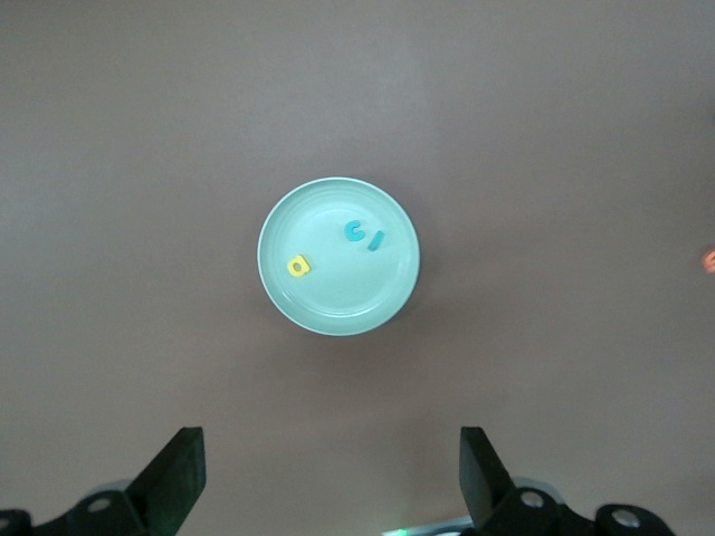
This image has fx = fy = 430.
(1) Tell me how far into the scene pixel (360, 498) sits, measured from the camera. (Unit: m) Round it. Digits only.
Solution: 0.64
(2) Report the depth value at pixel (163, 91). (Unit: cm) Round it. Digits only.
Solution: 51
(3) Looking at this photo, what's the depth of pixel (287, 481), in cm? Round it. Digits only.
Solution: 63
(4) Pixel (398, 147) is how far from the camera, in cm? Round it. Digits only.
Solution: 53
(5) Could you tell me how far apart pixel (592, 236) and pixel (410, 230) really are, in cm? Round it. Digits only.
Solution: 24
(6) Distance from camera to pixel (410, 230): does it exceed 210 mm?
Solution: yes
